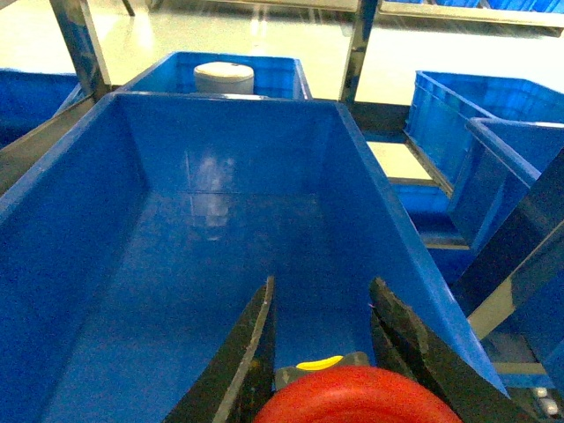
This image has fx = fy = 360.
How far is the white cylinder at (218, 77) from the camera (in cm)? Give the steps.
Physical span ≈ 13.7 cm
Opposite edges: (194, 76), (253, 79)
Apparent span = √((253 − 194)² + (79 − 76)²) = 59 px
Depth = focal length × physical span ÷ apparent span = 360 × 13.7 ÷ 59 = 83.6 cm
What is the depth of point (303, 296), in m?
0.46
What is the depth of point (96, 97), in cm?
93.8
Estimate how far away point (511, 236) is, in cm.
27.9
